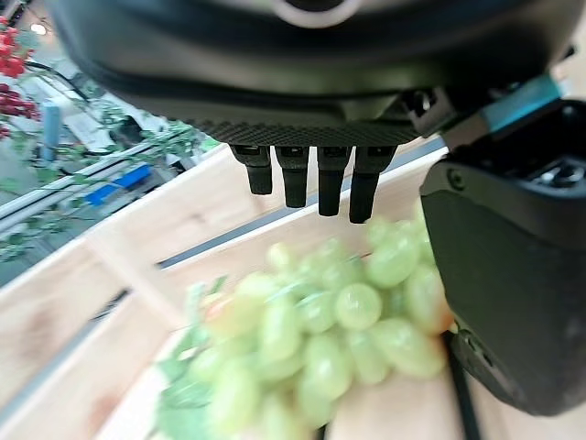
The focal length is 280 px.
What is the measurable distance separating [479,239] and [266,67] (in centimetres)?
5.7

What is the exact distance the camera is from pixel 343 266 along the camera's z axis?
15.6 centimetres

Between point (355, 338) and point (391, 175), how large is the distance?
124 millimetres

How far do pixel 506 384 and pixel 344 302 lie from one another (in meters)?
0.067

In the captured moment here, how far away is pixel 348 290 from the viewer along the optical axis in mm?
135

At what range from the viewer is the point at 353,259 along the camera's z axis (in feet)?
0.526

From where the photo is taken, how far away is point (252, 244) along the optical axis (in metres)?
0.262

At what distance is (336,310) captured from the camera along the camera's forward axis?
133 mm

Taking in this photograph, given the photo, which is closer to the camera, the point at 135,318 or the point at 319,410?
the point at 319,410

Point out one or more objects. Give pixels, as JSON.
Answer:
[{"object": "green grapes", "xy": [339, 313]}]

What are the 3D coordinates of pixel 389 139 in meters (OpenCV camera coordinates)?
(0.022, -0.024, 0.076)

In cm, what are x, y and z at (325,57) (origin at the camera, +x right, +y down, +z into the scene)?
(0.3, -2.8, 4.7)

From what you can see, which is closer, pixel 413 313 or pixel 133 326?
pixel 413 313

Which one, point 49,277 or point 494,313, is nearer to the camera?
point 494,313

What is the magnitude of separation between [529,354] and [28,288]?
360 millimetres

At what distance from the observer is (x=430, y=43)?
45 mm

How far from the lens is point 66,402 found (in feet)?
0.790

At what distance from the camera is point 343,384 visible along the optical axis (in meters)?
0.133
